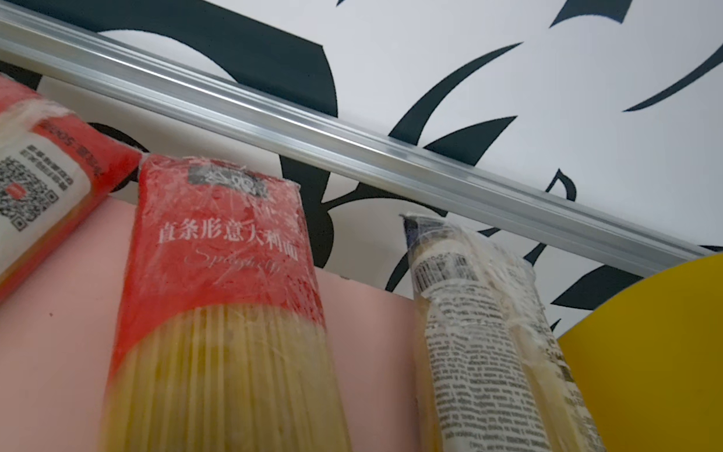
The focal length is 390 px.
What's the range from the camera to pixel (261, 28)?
Pixel (261, 28) is at a depth of 30.1 centimetres.
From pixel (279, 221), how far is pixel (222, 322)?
In the real scene, pixel (279, 221) and pixel (222, 322) are separated by 6.6 centimetres, point to point.
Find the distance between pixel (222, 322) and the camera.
Relative to the camera, pixel (222, 322) sits at a depth of 12.0 centimetres.
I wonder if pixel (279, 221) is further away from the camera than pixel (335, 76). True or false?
false
